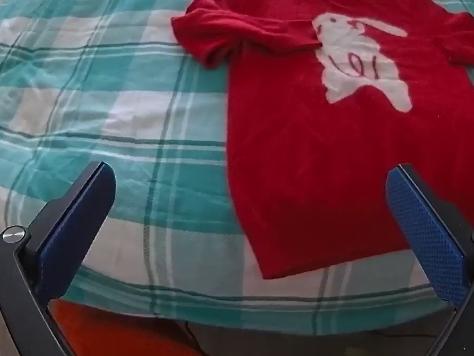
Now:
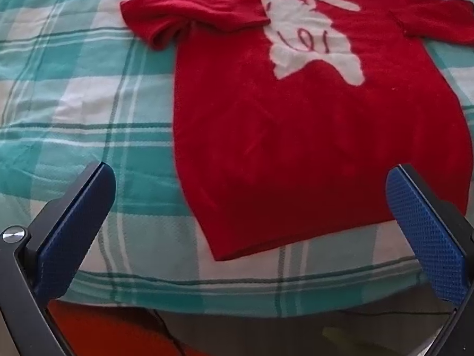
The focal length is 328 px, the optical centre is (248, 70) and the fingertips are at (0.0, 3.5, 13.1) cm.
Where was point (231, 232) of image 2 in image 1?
[280, 251]
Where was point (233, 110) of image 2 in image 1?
[286, 132]
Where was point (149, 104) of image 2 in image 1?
[202, 123]
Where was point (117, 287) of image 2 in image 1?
[157, 299]
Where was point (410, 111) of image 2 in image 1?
[453, 138]
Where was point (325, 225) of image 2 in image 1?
[370, 248]
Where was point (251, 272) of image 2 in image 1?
[294, 291]
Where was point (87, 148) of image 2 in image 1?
[138, 162]
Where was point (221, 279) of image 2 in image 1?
[263, 296]
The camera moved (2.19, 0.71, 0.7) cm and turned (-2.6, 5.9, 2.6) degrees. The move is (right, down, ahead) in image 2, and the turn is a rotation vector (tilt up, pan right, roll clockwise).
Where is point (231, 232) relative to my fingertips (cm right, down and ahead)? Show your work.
Same point in image 1: (280, 251)
Lens distortion: too large to triangulate
Depth ≈ 25.2 cm
Right of the camera ≈ -1.5 cm
Down from the camera ≈ 13.6 cm
From the fingertips = (right, down, depth) − fingertips = (-1.5, 13.6, 25.2) − (0.0, 3.5, 13.1) = (-1.5, 10.1, 12.1) cm
Between the fingers? no
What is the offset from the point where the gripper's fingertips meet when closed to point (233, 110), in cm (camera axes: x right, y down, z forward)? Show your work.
Same point in image 1: (286, 132)
Lens distortion: small
Without the rotation = (286, 132) rotated by (2.6, -5.9, -2.6) degrees = (254, 115)
Parallax in x = 254 − 233 = 21 px
Pixels from centre = 254 − 248 = 6 px
Depth = (focal length × move right − pixels from centre × move ahead) / parallax = (328 × 2.19 − 6 × 0.7) / 21 = (718.32 − 4.2) / 21 = 714.12 / 21 = 34.0 cm
Right of the camera = (x − centre x) × depth / focal length = (233 − 248) × 34.0 / 328 = -1.6 cm
Down from the camera = (y − centre y) × depth / focal length = (110 − 70) × 34.0 / 328 = 4.1 cm
From the fingertips = (right, down, depth) − fingertips = (-1.6, 4.1, 34.0) − (0.0, 3.5, 13.1) = (-1.6, 0.6, 20.9) cm
Between the fingers? no
